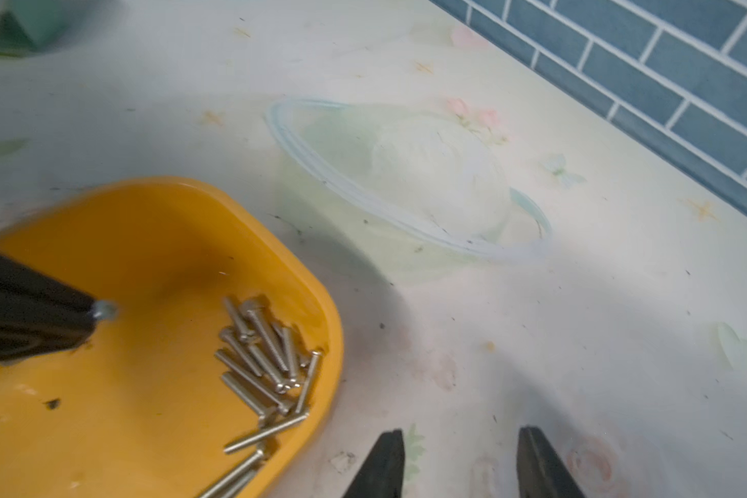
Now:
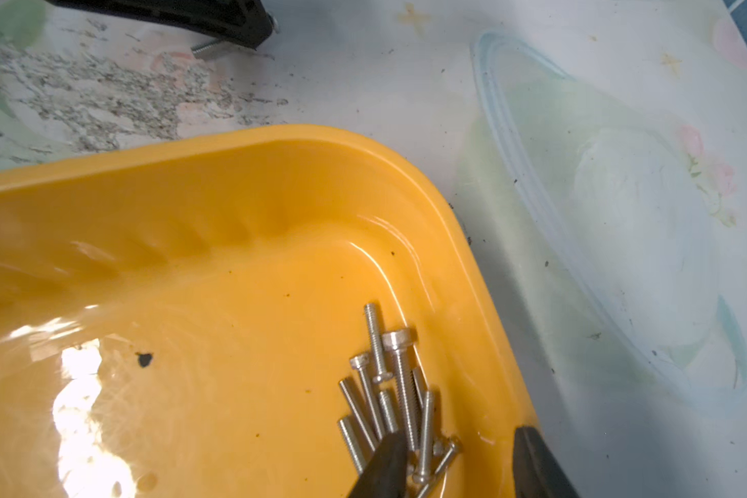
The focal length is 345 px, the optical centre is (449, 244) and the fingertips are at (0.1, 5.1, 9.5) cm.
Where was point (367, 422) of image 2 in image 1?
[244, 368]
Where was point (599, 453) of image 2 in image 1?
[446, 319]
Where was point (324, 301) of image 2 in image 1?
[188, 309]
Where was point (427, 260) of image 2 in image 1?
[253, 250]
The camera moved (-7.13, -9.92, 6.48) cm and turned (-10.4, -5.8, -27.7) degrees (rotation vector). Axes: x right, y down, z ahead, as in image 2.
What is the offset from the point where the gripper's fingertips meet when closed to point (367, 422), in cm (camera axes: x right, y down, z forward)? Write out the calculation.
In image 1: (244, 368)
Lens distortion: small
With the camera's turn undone = (244, 368) rotated by (10.4, 5.8, 27.7) degrees = (275, 207)
Parallax in y = 207 - 422 = -215 px
Pixels from centre = 207 - 244 = -37 px
Depth = (focal length * move down - pixels from centre * move ahead) / parallax = (345 * (-9.92) - (-37) * 6.48) / (-215) = (-3422.4 - (-239.76)) / (-215) = -3182.64 / (-215) = 14.8 cm
Right of the camera ≈ -3.5 cm
Down from the camera ≈ 7.1 cm
Offset = (right, down, depth) - fingertips = (-3.5, 7.1, 14.8) - (0.1, 5.1, 9.5) = (-3.6, 2.0, 5.3) cm
Is that point where the fingertips would close? no
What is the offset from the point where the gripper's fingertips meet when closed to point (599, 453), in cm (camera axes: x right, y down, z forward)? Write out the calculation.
In image 1: (446, 319)
Lens distortion: small
With the camera's turn undone = (446, 319) rotated by (10.4, 5.8, 27.7) degrees = (460, 256)
Parallax in y = 256 - 453 = -197 px
Pixels from centre = 256 - 244 = 12 px
Depth = (focal length * move down - pixels from centre * move ahead) / parallax = (345 * (-9.92) - 12 * 6.48) / (-197) = (-3422.4 - 77.76) / (-197) = -3500.16 / (-197) = 17.8 cm
Right of the camera ≈ 7.7 cm
Down from the camera ≈ 10.0 cm
Offset = (right, down, depth) - fingertips = (7.7, 10.0, 17.8) - (0.1, 5.1, 9.5) = (7.6, 4.9, 8.3) cm
Is that point where the fingertips would close? no
